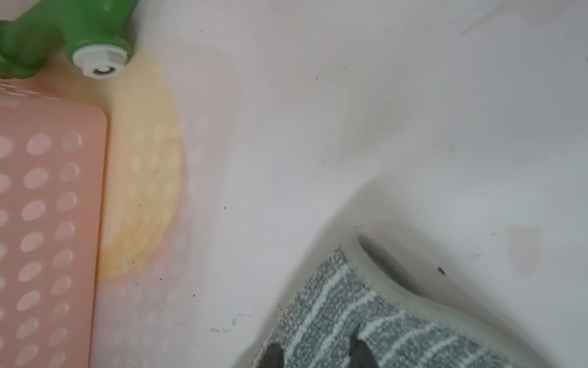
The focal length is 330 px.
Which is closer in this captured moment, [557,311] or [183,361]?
[557,311]

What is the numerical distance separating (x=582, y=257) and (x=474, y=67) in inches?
3.18

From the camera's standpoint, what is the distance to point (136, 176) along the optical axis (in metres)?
0.190

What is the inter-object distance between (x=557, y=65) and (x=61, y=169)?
0.723 feet

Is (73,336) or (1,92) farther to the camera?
(73,336)

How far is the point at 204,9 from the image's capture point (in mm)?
161

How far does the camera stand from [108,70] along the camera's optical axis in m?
0.172

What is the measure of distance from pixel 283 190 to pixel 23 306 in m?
0.138

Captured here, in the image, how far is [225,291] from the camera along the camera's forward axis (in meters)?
0.180

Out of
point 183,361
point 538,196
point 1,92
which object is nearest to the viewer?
point 538,196

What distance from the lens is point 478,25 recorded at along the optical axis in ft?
0.403

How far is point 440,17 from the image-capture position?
12.7 centimetres

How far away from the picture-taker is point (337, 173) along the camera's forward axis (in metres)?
0.150

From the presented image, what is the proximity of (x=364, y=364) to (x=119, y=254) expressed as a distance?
0.558 feet

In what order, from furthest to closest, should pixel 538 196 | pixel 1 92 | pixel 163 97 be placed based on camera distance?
pixel 163 97, pixel 1 92, pixel 538 196

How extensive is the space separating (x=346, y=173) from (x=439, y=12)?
7.2 centimetres

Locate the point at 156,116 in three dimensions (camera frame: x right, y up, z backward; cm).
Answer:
(-7.2, 3.3, -17.9)

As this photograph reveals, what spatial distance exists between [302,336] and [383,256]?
5.4cm

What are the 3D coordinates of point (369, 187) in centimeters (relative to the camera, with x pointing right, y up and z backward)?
(3.4, -0.1, -14.6)

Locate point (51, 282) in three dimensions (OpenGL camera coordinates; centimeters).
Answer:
(-12.6, -4.8, -18.1)

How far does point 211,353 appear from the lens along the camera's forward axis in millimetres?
189

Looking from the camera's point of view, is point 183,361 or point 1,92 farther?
point 183,361

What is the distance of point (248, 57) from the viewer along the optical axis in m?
0.157
